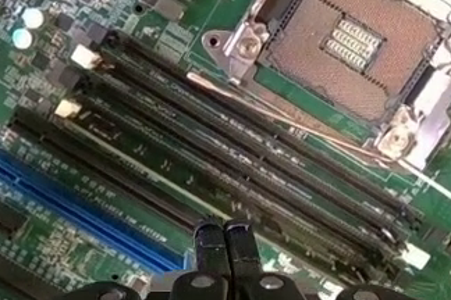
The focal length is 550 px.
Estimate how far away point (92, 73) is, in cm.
21.3
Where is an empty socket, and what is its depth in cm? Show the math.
Position in the image: (352, 46)
Endpoints: (291, 6), (415, 80)
Span in pixels = sqrt((415 - 291)^2 + (80 - 6)^2) = 144 px
Real span: about 5.7 cm
Distance = focal length * real span / span in pixels = 550 * 5.7 / 144 = 21.8 cm
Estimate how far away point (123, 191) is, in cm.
21.6
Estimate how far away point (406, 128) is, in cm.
21.5
